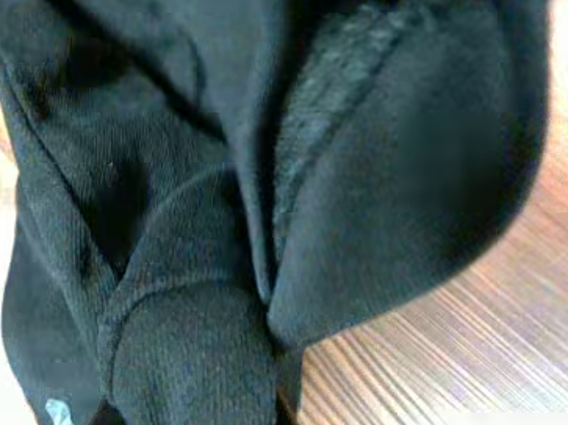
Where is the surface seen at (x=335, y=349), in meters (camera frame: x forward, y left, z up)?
(0.247, -0.023, -0.064)

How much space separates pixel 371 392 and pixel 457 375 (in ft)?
0.128

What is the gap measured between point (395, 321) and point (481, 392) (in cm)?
4.5

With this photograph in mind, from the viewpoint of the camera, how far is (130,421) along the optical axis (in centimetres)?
6.5

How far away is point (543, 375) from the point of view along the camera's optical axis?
22.3cm

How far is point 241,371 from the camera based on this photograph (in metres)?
0.083

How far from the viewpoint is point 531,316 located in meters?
0.218

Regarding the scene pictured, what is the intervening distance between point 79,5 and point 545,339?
242 mm

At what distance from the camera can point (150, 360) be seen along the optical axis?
0.278ft

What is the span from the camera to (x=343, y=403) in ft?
0.834

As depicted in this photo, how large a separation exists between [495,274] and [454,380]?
52 millimetres

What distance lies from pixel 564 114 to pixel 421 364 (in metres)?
0.116

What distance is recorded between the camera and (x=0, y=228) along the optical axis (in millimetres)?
286

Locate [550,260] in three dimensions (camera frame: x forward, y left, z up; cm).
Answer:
(21.0, -9.9, -1.8)

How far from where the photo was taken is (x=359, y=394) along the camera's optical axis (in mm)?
250

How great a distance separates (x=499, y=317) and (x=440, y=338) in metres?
0.025

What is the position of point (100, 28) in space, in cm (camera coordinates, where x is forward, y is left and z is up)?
(21.7, 8.2, 8.3)

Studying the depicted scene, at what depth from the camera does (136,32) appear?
216 mm
